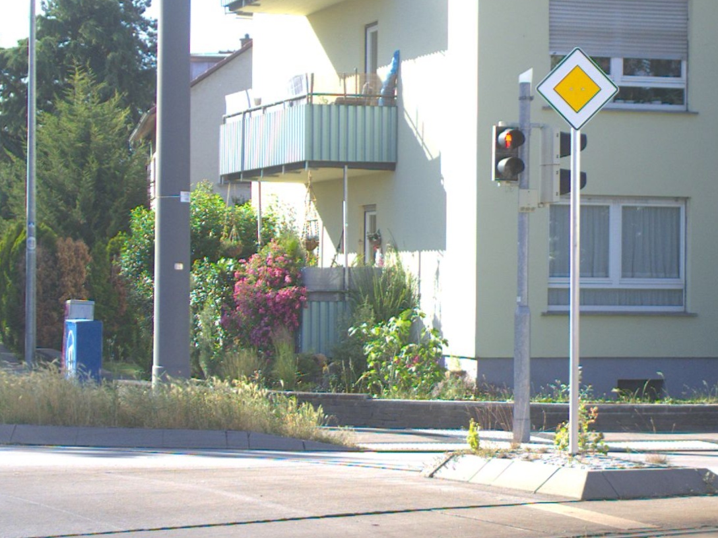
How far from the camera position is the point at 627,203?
30664mm

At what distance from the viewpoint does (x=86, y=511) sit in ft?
43.8

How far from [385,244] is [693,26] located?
6.32 metres

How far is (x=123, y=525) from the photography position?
12.5m

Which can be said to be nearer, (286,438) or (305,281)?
(286,438)

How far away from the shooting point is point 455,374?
27004mm

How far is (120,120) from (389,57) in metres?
37.7

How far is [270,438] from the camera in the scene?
67.5 feet

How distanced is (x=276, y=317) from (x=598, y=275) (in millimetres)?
5009

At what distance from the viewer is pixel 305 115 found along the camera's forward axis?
33748 millimetres

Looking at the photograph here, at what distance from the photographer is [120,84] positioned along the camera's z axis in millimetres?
72453

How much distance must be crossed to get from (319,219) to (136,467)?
70.1 feet

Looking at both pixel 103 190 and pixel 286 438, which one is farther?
pixel 103 190

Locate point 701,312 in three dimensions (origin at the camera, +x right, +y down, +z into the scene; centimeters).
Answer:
(467, 59, 3091)

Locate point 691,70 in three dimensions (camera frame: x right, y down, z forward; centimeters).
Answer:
(460, -273, 3138)

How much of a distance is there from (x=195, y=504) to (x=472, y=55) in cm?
1802

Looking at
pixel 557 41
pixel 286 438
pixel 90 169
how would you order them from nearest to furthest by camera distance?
pixel 286 438, pixel 557 41, pixel 90 169

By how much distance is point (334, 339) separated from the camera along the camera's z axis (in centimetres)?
3259

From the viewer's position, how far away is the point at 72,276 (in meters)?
41.6

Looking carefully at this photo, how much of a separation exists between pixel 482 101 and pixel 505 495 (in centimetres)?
1627

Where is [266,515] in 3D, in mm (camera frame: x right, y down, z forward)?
(-543, 1439, 13226)

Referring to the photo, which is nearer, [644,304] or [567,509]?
[567,509]

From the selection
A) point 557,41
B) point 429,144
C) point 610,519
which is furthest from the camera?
point 429,144
